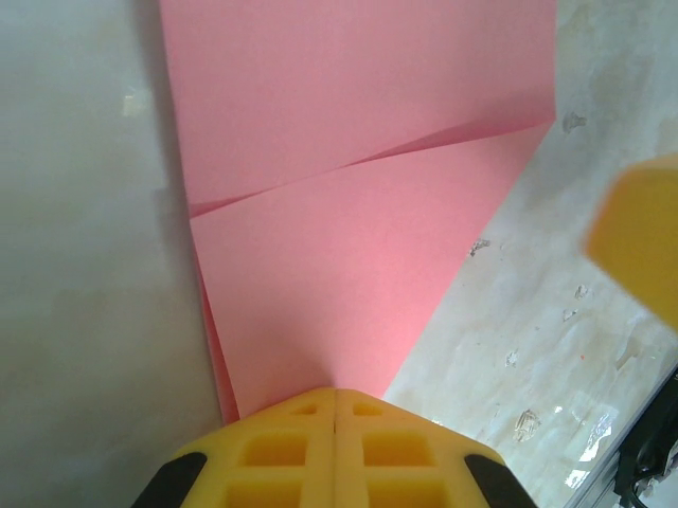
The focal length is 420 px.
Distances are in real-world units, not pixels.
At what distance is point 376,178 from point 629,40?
112 millimetres

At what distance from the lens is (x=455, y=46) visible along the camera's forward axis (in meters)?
0.088

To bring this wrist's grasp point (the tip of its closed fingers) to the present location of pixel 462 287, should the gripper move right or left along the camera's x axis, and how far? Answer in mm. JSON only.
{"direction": "right", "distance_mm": 35}

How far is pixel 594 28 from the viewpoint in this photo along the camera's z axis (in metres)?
0.118

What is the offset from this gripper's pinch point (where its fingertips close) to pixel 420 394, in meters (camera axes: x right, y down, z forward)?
(0.023, 0.004, 0.021)

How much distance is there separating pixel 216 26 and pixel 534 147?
0.305 feet

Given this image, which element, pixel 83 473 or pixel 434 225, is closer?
pixel 83 473

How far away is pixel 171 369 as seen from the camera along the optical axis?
6.9cm

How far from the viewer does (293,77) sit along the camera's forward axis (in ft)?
0.225

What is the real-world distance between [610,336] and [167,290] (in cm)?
21.2

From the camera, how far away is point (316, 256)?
8.1 cm

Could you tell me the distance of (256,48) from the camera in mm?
63

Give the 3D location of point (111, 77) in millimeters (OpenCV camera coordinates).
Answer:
(-28, -23, 53)

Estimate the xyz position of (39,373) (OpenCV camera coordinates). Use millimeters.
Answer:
(-41, 16, 57)

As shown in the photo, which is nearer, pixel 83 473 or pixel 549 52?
pixel 83 473

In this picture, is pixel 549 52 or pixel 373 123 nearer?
pixel 373 123

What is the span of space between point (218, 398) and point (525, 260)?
3.97 inches

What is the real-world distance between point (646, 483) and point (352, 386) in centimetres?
30.3

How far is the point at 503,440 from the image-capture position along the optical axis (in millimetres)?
158

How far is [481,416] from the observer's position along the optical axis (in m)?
0.141

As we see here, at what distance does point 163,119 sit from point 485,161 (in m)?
0.078

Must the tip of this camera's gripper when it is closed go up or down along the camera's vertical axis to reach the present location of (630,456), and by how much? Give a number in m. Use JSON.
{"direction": "down", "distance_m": 0.096}

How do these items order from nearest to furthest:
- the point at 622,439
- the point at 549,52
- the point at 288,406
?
the point at 288,406, the point at 549,52, the point at 622,439

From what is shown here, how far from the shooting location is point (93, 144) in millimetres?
54

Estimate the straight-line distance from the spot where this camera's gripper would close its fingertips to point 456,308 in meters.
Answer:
0.044

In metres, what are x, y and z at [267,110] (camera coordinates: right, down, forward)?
(-0.010, -0.024, 0.067)

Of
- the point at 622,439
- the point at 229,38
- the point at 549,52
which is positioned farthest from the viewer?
the point at 622,439
